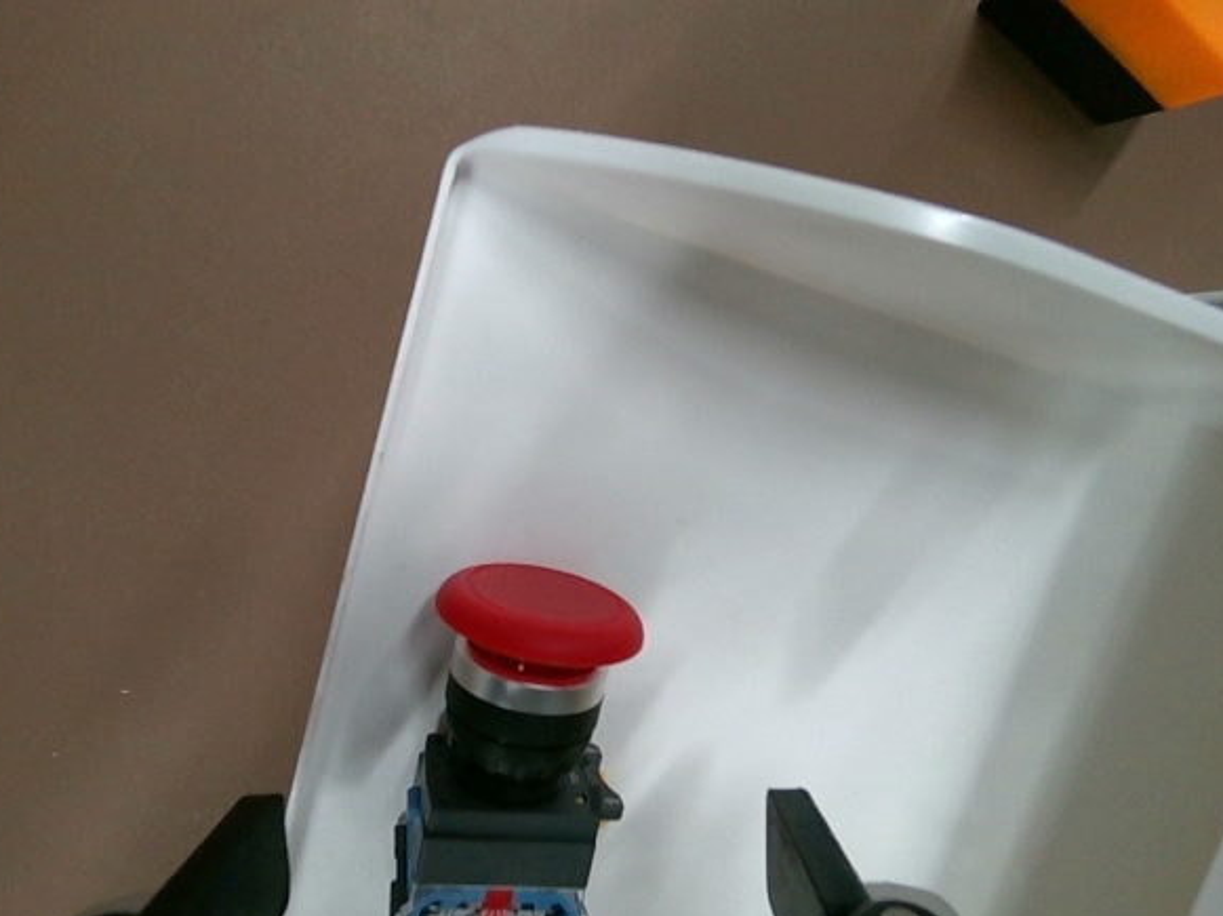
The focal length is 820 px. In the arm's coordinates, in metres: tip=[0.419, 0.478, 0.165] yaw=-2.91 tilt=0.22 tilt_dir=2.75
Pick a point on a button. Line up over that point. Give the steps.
Button: pixel (508, 782)
Spot straight below the gripper: (525, 805)
Gap right in the picture: about -0.005 m
Gap up in the picture: about 0.015 m
Picture right, in the arm's axes = (cos(yaw), sin(yaw)) = (cos(-2.91), sin(-2.91)) = (-0.973, -0.230)
Picture up, in the arm's axes = (-sin(yaw), cos(yaw)) = (0.230, -0.973)
Move = gap right * picture right + gap up * picture up = -0.005 * (-0.973, -0.230) + 0.015 * (0.230, -0.973) = (0.008, -0.013) m
Goal = tip + move = (0.419, 0.478) + (0.008, -0.013) = (0.427, 0.465) m
Length of the move = sqrt(0.008^2 + (-0.013)^2) = 0.015 m
Lined up before moving (within 0.02 m)? 0.015 < 0.02, so yes
